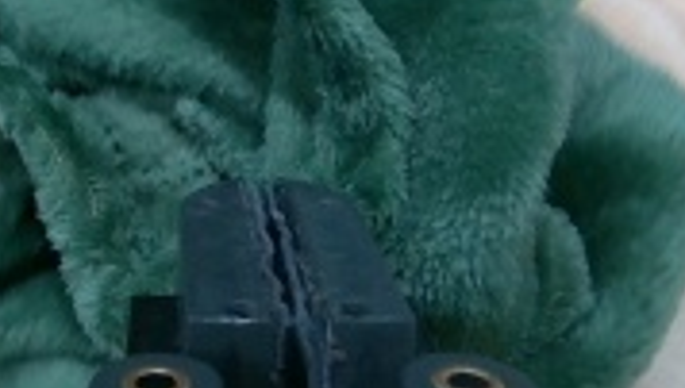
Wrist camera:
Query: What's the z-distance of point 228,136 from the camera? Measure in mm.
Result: 141 mm
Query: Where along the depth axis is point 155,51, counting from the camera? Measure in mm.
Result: 145 mm
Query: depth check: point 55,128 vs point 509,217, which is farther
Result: point 55,128
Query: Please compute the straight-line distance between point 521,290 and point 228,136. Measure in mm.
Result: 56 mm
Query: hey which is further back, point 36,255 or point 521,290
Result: point 36,255
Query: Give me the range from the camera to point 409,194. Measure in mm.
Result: 112 mm
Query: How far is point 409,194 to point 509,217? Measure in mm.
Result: 14 mm
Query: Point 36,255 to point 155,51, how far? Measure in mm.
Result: 48 mm
